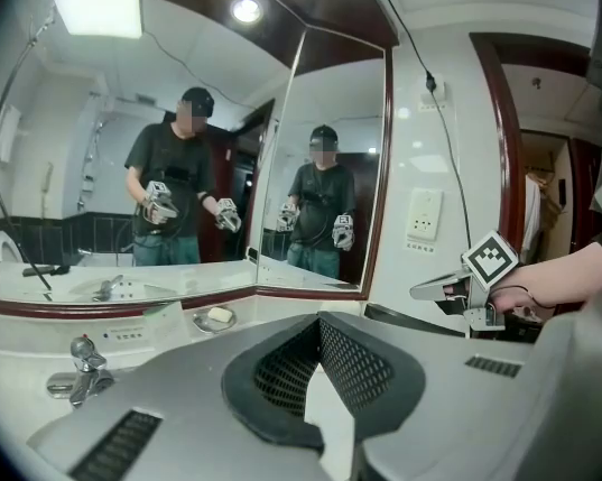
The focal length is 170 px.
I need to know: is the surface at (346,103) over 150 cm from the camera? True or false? false
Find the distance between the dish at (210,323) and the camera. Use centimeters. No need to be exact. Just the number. 38
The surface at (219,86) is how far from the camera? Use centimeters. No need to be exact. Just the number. 105
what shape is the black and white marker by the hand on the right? Square, tilted
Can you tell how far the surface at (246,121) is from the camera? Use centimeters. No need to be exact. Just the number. 128
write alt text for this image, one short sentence A wrist-camera view of a bathroom sink area, with a person wearing gripper devices reflected in the mirrors.
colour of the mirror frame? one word Brown
